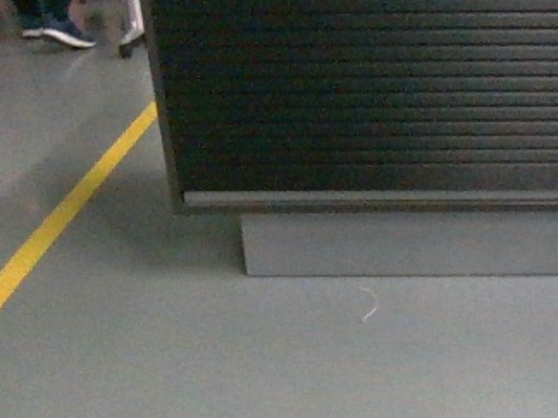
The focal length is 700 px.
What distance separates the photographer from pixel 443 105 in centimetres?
100.3

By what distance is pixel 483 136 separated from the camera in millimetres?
1016

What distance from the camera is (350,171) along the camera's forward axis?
1.061 m

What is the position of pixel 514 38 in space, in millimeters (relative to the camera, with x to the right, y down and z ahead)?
(329, -239, 966)

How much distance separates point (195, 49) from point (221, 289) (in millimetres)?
568

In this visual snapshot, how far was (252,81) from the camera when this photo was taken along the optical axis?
1.029 metres

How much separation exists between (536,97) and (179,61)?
1.676ft

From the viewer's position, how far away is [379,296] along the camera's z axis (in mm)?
1372

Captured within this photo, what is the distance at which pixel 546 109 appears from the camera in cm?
99.5

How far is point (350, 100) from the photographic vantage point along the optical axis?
102.3 centimetres

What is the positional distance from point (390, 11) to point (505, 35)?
0.164 m

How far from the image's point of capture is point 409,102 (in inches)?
39.80

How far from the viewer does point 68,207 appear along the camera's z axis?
6.066 ft

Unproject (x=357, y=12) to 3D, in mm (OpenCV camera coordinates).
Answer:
(110, -268, 978)

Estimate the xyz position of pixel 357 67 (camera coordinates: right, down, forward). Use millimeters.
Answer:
(113, -199, 1006)

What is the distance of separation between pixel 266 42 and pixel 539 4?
0.381 meters
